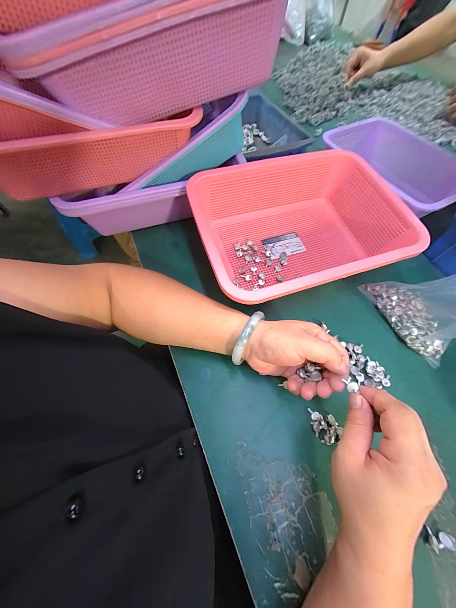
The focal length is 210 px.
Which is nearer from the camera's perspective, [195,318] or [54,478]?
[54,478]

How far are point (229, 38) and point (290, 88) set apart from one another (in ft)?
2.080

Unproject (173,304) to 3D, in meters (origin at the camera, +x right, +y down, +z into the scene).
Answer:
(-0.065, 0.001, 0.251)

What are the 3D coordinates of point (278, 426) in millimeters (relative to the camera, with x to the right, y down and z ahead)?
(61, 148, 254)

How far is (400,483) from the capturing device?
0.144 meters

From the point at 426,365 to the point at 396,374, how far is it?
49mm

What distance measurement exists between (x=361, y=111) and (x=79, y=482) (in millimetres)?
1003

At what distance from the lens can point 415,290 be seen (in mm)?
330

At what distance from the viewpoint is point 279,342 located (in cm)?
20.9

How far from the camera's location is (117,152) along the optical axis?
27.3 cm

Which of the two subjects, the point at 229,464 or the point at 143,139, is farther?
the point at 143,139

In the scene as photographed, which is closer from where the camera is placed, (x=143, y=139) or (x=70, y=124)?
(x=70, y=124)

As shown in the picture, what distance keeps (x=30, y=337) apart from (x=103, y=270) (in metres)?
0.118

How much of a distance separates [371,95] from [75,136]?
0.903 meters

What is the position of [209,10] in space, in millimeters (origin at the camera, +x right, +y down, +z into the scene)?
(-17, -271, 195)

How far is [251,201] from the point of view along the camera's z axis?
0.376 metres

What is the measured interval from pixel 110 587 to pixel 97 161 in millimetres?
396

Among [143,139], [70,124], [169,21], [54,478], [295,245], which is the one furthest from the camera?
[295,245]

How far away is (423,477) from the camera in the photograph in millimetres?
141

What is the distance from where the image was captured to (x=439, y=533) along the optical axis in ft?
0.691

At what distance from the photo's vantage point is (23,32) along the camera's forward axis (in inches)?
6.78

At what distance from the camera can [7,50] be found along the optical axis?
17.3cm

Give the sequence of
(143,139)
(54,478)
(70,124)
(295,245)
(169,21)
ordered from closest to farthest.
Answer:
(54,478) → (169,21) → (70,124) → (143,139) → (295,245)
